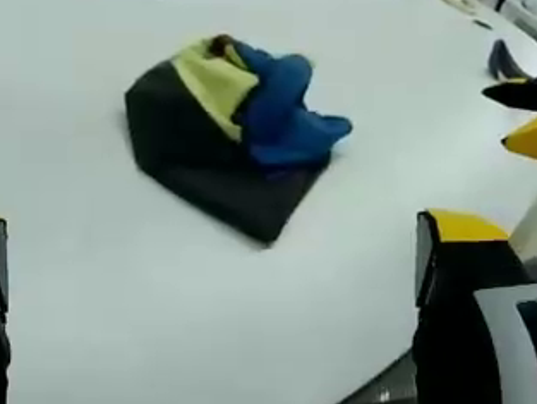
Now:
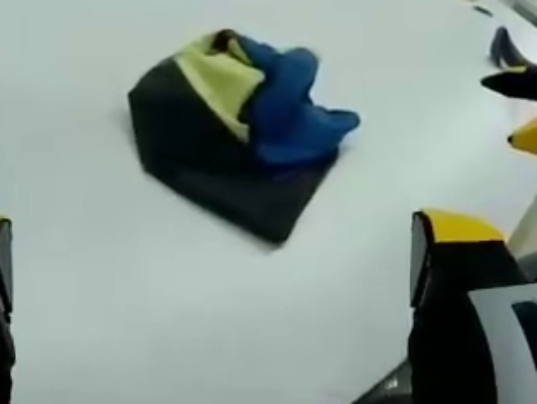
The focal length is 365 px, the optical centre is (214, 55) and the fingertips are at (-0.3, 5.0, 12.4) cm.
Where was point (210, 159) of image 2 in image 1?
[204, 159]
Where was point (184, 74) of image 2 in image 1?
[180, 77]
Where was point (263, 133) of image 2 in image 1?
[256, 135]
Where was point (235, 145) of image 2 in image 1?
[229, 145]
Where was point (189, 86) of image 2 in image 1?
[184, 88]
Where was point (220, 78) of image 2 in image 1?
[215, 81]
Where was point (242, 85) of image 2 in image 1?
[237, 88]
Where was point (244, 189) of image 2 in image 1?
[237, 190]
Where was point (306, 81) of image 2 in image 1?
[299, 86]
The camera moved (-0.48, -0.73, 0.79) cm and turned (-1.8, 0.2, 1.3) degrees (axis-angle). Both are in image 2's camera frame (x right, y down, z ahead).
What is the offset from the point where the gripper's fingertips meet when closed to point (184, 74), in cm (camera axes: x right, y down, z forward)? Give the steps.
Match in image 1: (180, 77)
Lens distortion: small
Corrected for the turn = (180, 77) rotated by (1.8, -0.2, -1.3) degrees = (179, 66)
Parallax in y = 66 - 74 = -8 px, too small to triangulate
Estimated depth ≈ 33.0 cm
Right of the camera = (x - centre x) * depth / focal length = (184 - 214) * 33.0 / 365 = -2.7 cm
Down from the camera = (y - centre y) * depth / focal length = (74 - 55) * 33.0 / 365 = 1.7 cm
Offset = (right, down, depth) - fingertips = (-2.7, 1.7, 33.0) - (-0.3, 5.0, 12.4) = (-2.4, -3.3, 20.6) cm
Would closing now pinch that exact spot? no
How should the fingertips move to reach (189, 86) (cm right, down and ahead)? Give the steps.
Match in image 1: (184, 88)
Lens distortion: small
Corrected for the turn = (184, 88) rotated by (1.8, -0.2, -1.3) degrees = (183, 77)
Parallax in y = 77 - 86 = -9 px, too small to triangulate
Estimated depth ≈ 32.2 cm
Right of the camera = (x - centre x) * depth / focal length = (189 - 214) * 32.2 / 365 = -2.2 cm
Down from the camera = (y - centre y) * depth / focal length = (86 - 55) * 32.2 / 365 = 2.7 cm
Offset = (right, down, depth) - fingertips = (-2.2, 2.7, 32.2) - (-0.3, 5.0, 12.4) = (-1.9, -2.3, 19.8) cm
Would closing now pinch that exact spot? no
